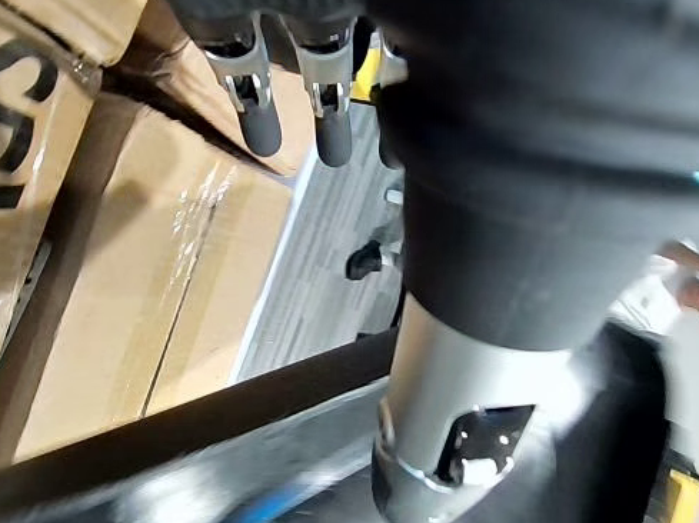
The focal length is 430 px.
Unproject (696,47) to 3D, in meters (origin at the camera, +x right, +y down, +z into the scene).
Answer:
(0.043, -0.027, 0.050)

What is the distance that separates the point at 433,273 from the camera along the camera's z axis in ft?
0.273

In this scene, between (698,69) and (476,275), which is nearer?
(698,69)

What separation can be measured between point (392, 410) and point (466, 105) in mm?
82

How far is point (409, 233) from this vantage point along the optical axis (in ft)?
0.298

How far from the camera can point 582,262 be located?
0.072 m

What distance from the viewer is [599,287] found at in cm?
7.3

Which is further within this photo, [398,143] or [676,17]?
[398,143]

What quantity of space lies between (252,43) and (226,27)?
2.3 cm

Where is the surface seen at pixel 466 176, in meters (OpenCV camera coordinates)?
(0.020, -0.014, 0.071)

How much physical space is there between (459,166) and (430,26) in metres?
0.021

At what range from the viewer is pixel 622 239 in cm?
6.6

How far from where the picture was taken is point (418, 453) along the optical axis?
0.378ft

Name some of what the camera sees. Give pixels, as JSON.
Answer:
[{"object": "taped boxes", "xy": [105, 255]}]

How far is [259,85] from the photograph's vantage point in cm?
15.9

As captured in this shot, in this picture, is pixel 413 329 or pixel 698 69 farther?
pixel 413 329

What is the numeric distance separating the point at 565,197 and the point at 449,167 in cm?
1.9

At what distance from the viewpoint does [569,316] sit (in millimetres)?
76
